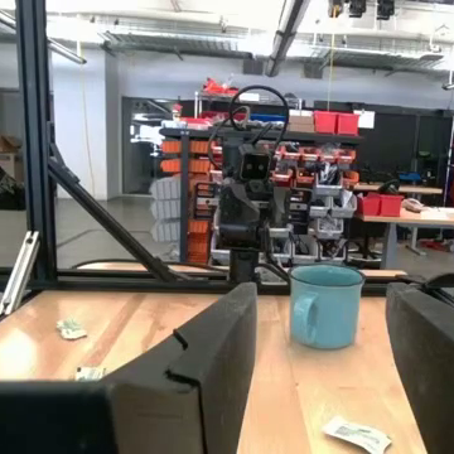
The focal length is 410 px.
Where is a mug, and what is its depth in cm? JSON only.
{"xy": [322, 319], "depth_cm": 54.7}
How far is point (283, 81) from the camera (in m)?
5.336
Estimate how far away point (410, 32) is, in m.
4.646
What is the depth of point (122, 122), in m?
5.463
